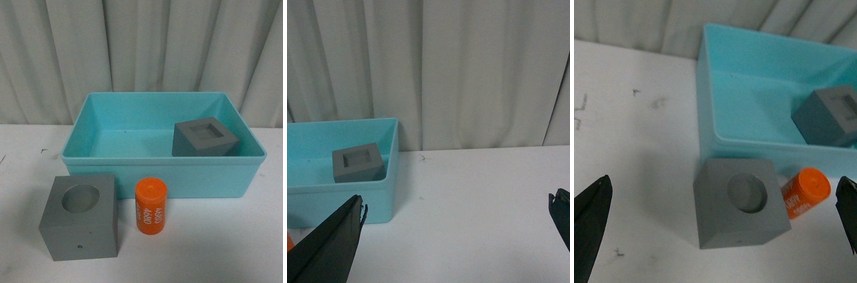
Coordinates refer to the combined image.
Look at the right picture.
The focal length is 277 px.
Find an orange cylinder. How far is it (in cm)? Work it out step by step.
Pixel: (804, 192)
Endpoints: (794, 176), (813, 206)
Size in the image = √((813 − 794)² + (206 − 176)²) = 36 px
True size ≈ 4.3 cm
Distance from the camera = focal length × true size / size in the image = 277 × 4.3 / 36 = 33.1 cm
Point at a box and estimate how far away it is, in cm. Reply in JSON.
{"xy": [711, 107], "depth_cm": 36.4}
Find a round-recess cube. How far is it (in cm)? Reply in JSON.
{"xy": [741, 211], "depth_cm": 30.7}
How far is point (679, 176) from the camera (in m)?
0.406
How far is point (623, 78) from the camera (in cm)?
49.5
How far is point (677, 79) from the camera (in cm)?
52.0
